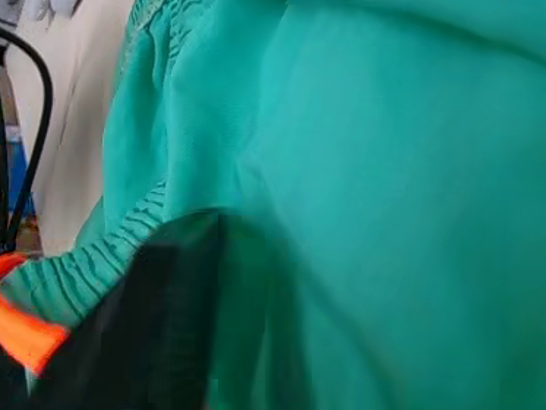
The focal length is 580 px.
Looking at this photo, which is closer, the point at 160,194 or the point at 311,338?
the point at 311,338

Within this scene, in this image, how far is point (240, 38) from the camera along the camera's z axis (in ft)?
0.386

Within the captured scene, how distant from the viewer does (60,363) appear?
0.236 ft

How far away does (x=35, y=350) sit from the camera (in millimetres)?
96

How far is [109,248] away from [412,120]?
76 millimetres

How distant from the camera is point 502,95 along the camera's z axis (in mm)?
68

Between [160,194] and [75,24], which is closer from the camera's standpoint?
[160,194]

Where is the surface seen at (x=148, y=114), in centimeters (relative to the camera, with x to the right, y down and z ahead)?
(-3.2, -2.4, 15.3)

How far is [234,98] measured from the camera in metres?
0.117

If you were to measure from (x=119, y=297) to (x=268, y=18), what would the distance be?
68 millimetres

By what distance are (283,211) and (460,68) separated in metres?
0.037

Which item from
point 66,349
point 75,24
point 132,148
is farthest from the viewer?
point 75,24

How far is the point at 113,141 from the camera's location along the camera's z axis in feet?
0.514

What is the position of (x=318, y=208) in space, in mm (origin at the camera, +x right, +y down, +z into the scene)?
(7, 0, 88)

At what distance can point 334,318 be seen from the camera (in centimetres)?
8.3

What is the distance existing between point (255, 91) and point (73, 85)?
304 millimetres

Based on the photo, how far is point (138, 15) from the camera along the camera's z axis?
181mm

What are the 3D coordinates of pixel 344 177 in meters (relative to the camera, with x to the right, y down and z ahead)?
(0.011, -0.004, 0.085)

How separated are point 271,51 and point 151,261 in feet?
0.174

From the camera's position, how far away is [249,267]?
95mm

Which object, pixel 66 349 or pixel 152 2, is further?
pixel 152 2

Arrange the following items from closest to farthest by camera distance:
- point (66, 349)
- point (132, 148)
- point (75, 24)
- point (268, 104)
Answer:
1. point (66, 349)
2. point (268, 104)
3. point (132, 148)
4. point (75, 24)
